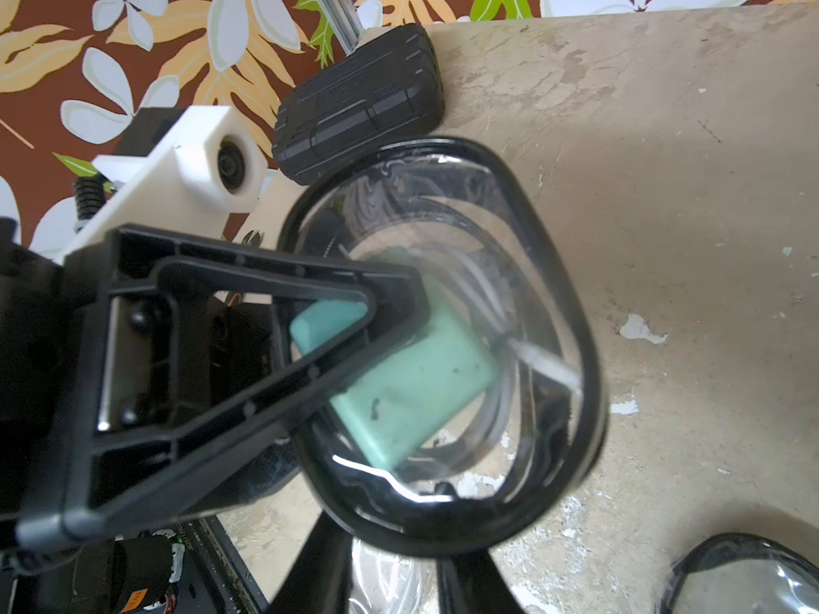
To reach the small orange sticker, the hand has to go left.
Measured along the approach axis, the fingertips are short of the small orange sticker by 4.9 inches.
